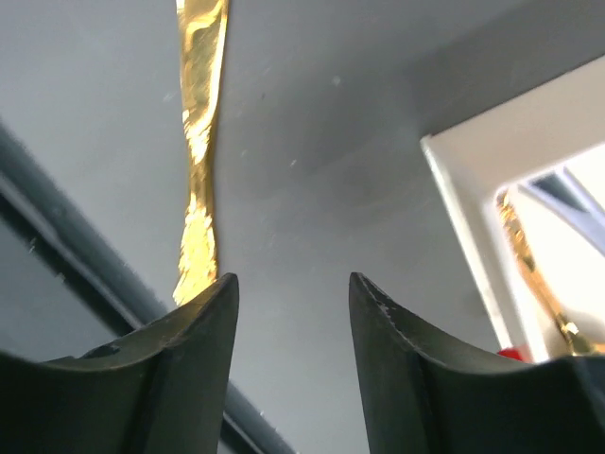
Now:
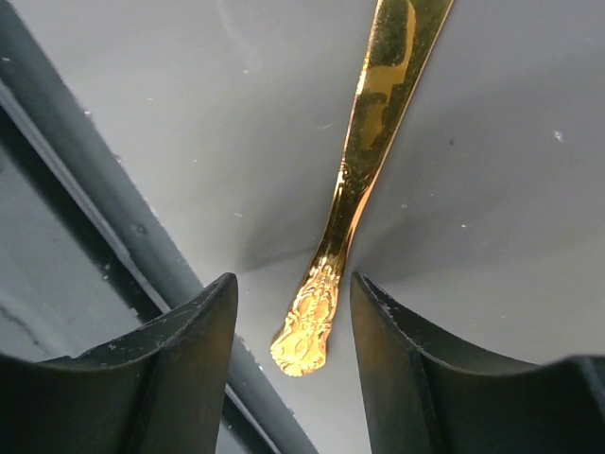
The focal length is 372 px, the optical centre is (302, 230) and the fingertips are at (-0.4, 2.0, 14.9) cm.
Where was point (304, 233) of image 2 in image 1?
[176, 185]
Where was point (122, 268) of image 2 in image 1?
[48, 245]
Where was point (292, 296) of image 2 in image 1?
[180, 245]
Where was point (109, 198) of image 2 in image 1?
[27, 183]
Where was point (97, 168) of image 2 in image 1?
[6, 150]
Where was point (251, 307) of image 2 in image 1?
[150, 259]
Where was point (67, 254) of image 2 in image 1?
out of view
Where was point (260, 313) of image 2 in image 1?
[157, 263]
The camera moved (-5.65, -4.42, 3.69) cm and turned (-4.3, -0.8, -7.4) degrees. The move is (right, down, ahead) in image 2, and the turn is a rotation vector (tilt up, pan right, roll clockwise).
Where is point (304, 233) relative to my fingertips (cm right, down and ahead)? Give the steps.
Match in image 1: (176, 185)
Lens distortion: small
Without the rotation = (176, 185) rotated by (4.3, 0.8, 7.4) degrees = (189, 141)
Parallax in x = 189 - 304 = -115 px
Pixels from centre = 189 - 302 = -113 px
Depth = (focal length * move right - pixels from centre * move ahead) / parallax = (372 * (-5.65) - (-113) * 3.69) / (-115) = (-2101.8 - (-416.97)) / (-115) = -1684.83 / (-115) = 14.7 cm
Right of the camera = (x - centre x) * depth / focal length = (304 - 302) * 14.7 / 372 = 0.1 cm
Down from the camera = (y - centre y) * depth / focal length = (233 - 230) * 14.7 / 372 = 0.1 cm
From the fingertips = (right, down, depth) - fingertips = (0.1, 0.1, 14.7) - (-0.4, 2.0, 14.9) = (0.5, -1.9, -0.2) cm
Between the fingers? maybe
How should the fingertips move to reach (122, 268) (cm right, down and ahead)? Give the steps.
Match in image 1: (48, 245)
Lens distortion: small
Without the rotation = (48, 245) rotated by (4.3, 0.8, 7.4) degrees = (57, 185)
Parallax in y = 185 - 268 = -83 px
Pixels from centre = 185 - 230 = -45 px
Depth = (focal length * move down - pixels from centre * move ahead) / parallax = (372 * (-4.42) - (-45) * 3.69) / (-83) = (-1644.24 - (-166.05)) / (-83) = -1478.19 / (-83) = 17.8 cm
Right of the camera = (x - centre x) * depth / focal length = (122 - 302) * 17.8 / 372 = -8.6 cm
Down from the camera = (y - centre y) * depth / focal length = (268 - 230) * 17.8 / 372 = 1.8 cm
From the fingertips = (right, down, depth) - fingertips = (-8.6, 1.8, 17.8) - (-0.4, 2.0, 14.9) = (-8.2, -0.2, 2.9) cm
Between the fingers? no
